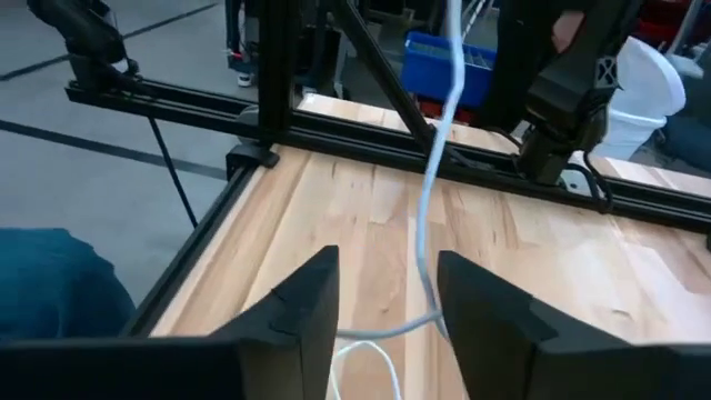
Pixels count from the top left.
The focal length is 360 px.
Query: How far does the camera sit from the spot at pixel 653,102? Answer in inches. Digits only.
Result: 54.3
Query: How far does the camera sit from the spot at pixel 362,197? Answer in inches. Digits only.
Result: 16.4
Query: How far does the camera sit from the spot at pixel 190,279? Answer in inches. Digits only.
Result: 11.5
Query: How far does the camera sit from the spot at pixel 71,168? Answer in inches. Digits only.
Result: 57.8
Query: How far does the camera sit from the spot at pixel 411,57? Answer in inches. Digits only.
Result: 66.4
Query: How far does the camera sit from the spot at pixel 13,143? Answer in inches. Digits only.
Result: 60.0
